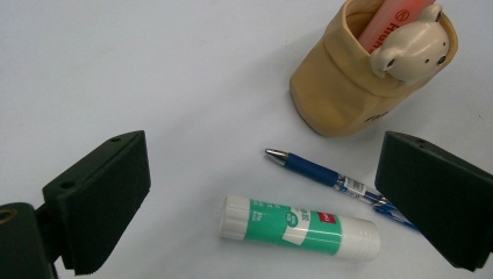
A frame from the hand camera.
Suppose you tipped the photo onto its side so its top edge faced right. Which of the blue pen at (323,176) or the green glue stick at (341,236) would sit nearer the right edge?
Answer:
the blue pen
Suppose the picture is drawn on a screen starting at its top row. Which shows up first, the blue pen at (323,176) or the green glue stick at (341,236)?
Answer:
the blue pen
